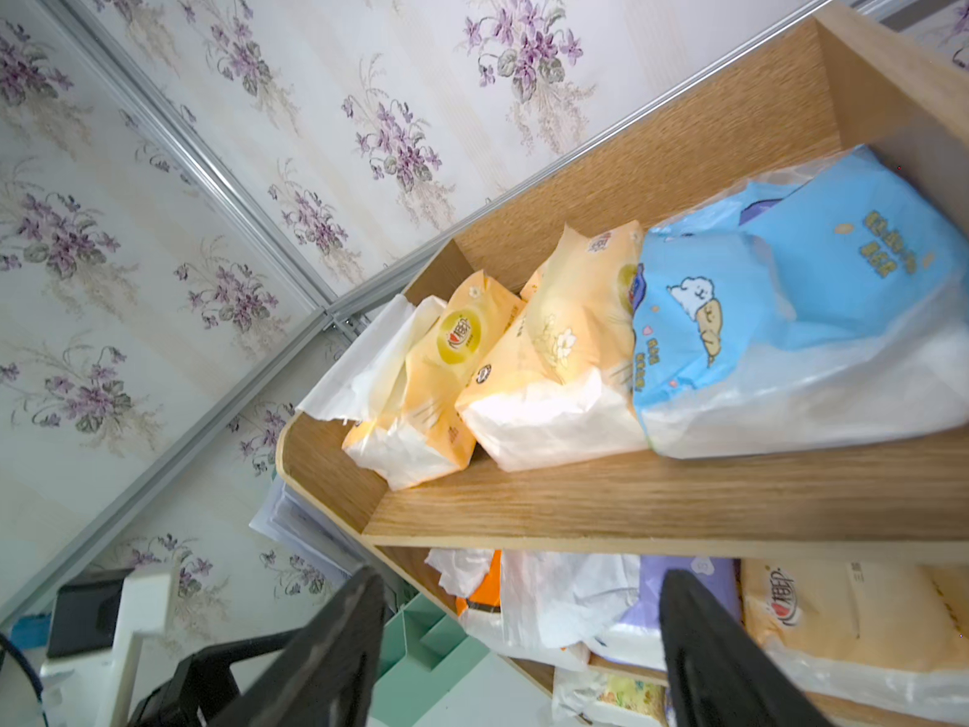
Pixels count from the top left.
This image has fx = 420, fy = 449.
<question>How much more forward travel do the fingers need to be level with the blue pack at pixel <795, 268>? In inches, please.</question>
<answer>3.3 in</answer>
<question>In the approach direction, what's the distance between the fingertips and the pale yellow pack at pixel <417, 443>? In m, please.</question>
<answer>0.118 m</answer>
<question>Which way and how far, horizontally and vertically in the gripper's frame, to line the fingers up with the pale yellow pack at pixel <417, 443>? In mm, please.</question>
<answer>left 52 mm, down 52 mm</answer>
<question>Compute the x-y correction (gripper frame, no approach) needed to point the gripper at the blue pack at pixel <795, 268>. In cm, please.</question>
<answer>right 10.0 cm, up 4.7 cm</answer>
